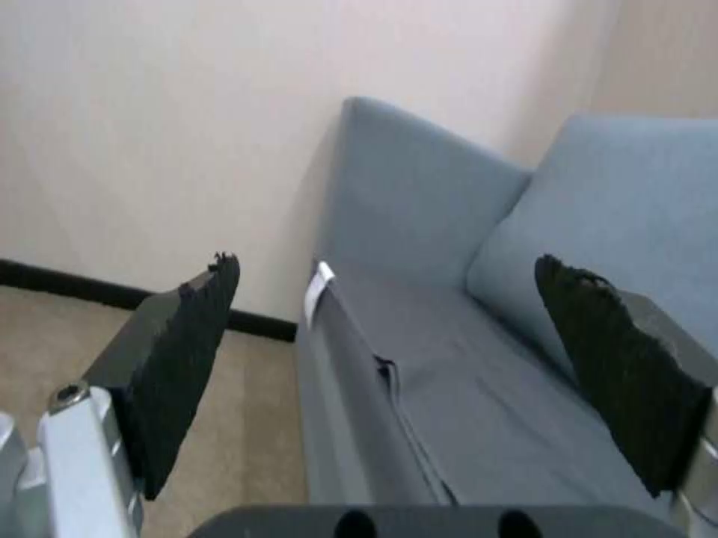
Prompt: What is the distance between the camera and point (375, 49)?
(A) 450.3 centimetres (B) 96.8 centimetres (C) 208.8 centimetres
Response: B

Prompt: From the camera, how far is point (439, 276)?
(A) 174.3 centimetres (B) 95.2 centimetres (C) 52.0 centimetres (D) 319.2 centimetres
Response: B

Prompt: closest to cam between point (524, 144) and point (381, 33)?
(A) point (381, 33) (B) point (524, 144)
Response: A

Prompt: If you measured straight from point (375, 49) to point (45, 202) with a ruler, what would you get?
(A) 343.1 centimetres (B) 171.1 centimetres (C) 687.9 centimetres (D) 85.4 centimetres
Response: D

